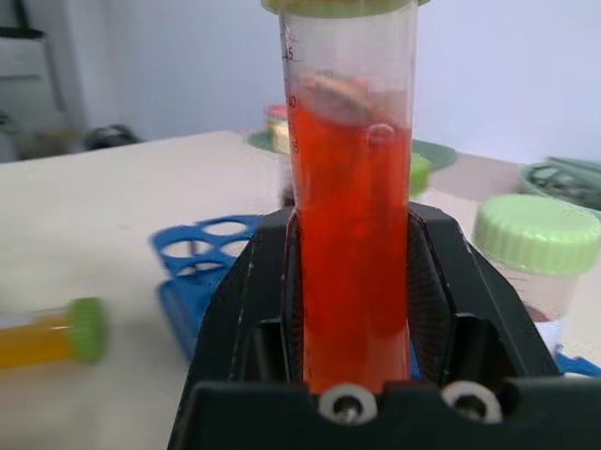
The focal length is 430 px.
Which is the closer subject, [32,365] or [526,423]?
[526,423]

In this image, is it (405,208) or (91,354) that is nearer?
(405,208)

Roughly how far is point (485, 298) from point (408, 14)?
0.050m

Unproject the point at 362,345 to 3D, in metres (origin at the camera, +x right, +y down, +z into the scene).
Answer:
(0.014, 0.027, 0.095)

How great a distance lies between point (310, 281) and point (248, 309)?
0.027 meters

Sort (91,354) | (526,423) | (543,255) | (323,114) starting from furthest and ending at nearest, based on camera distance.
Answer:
(91,354), (543,255), (323,114), (526,423)

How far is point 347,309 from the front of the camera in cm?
9.1

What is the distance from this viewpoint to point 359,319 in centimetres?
9.2

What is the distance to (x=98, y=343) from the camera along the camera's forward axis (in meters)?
0.232

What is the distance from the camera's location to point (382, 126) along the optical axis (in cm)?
7.8

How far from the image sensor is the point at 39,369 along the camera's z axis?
232mm

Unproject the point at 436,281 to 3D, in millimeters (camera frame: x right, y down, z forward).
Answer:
(23, 9, 72)

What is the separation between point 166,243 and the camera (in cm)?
26.7

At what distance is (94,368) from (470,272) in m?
0.222

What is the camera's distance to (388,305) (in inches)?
3.66

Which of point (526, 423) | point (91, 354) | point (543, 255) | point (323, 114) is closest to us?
point (526, 423)

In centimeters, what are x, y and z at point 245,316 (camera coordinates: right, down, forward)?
(-0.8, 1.4, 6.7)

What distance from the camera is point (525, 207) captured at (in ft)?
0.428

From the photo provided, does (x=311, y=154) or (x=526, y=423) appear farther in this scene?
(x=311, y=154)

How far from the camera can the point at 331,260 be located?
87 mm

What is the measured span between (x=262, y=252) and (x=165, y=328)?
20.6 centimetres

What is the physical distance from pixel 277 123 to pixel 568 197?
1.332ft

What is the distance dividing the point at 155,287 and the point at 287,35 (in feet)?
0.838
